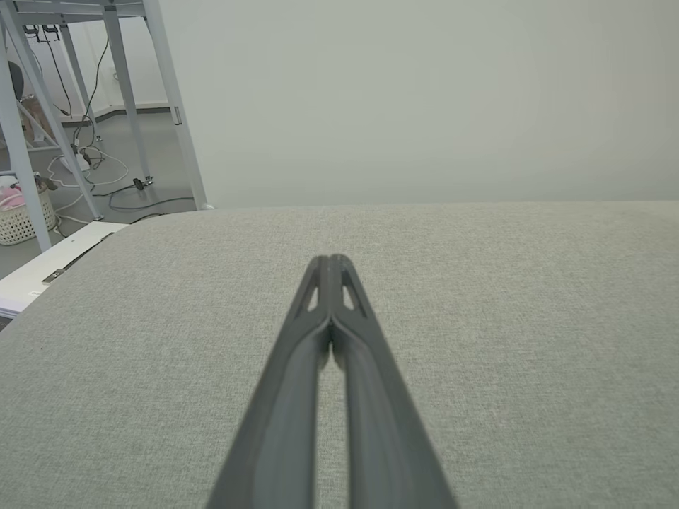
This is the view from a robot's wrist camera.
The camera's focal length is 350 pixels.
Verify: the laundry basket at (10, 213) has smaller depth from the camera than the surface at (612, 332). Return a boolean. false
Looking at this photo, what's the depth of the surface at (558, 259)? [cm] ~35.2 cm
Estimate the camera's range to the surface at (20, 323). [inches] ~12.6 in
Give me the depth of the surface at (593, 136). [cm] ~62.9 cm
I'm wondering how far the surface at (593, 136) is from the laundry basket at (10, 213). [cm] ~164.2 cm
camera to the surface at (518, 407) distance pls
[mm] ~229 mm
